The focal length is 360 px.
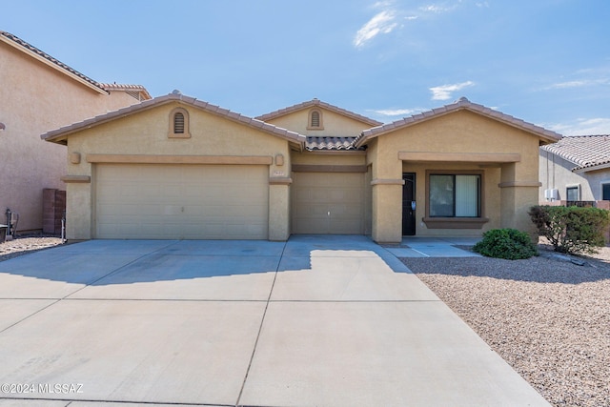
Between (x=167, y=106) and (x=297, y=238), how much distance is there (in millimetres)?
5892

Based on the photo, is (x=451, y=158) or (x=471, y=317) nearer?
(x=471, y=317)

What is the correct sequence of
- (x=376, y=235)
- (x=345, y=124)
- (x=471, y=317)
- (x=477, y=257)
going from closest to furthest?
(x=471, y=317) < (x=477, y=257) < (x=376, y=235) < (x=345, y=124)

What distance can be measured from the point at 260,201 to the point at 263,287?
5.38 m

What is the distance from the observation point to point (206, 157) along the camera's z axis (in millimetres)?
11195

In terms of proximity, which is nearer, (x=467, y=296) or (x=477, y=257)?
(x=467, y=296)

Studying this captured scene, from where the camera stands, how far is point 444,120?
1109 centimetres

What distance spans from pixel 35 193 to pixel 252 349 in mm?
14719

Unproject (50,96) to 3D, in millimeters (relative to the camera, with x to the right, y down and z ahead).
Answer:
(-10732, -4510, 15203)

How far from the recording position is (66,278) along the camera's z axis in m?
6.80

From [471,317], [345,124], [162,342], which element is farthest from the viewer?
[345,124]

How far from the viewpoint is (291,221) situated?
43.2 feet

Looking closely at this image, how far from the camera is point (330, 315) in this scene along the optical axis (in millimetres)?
5094

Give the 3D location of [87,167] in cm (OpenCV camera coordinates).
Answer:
(-677, -113, 1118)

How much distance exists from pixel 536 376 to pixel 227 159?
31.2 ft

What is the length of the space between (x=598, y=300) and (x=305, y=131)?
1286 centimetres

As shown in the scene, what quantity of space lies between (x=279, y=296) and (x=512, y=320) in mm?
3400

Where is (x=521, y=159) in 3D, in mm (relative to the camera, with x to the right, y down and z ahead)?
(6746, -1364, 11195)

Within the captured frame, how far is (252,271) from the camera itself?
7.48m

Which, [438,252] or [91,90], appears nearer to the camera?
[438,252]

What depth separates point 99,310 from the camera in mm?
5195

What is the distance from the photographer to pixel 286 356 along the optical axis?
3918 mm

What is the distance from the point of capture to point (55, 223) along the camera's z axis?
14383 millimetres
